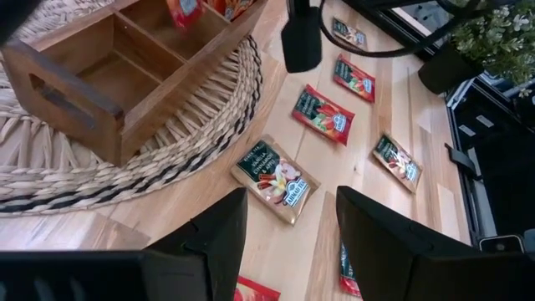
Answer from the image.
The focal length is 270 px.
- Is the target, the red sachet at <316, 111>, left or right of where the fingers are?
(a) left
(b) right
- b
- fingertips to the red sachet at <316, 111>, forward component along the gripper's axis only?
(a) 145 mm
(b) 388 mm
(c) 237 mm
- c
